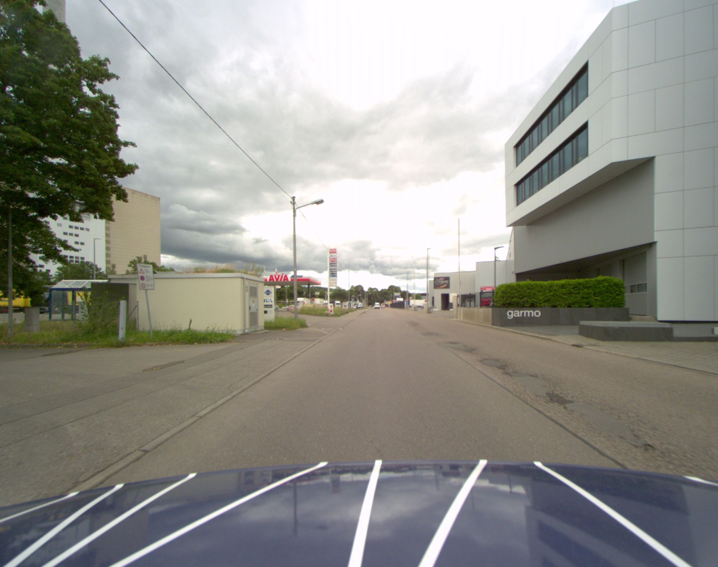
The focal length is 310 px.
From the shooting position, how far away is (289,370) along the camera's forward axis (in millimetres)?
8157

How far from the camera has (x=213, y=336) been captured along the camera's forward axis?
42.8 feet

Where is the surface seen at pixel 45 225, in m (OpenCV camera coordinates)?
(-15.32, -2.77, 16.58)

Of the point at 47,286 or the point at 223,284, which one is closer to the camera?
the point at 223,284

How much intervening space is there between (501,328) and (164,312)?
1687 centimetres

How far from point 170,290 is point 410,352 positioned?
11.5 meters

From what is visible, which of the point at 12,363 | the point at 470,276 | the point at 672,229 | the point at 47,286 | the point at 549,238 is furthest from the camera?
the point at 470,276

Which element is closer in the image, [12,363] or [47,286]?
[12,363]

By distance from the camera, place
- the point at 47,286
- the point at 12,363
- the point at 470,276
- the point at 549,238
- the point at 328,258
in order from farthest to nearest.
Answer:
the point at 470,276, the point at 328,258, the point at 549,238, the point at 47,286, the point at 12,363

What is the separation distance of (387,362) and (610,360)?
600 centimetres

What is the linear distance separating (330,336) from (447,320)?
14015mm

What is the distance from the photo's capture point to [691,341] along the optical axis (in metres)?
9.18

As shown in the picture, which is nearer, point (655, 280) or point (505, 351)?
point (505, 351)

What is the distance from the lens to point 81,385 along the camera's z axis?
6638 millimetres

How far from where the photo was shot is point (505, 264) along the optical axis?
187 ft

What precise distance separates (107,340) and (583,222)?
26.4 m

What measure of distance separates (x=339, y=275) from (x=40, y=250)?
3512 centimetres

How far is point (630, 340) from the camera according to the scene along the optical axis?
9879 mm

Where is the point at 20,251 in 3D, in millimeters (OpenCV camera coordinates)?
(-16066, -1428, 16108)

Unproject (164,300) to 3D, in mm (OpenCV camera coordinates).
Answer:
(-8822, 844, 14783)

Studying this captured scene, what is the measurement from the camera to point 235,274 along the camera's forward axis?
1592 cm

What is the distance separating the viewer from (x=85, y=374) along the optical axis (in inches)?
304

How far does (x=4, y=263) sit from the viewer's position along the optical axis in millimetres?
13827
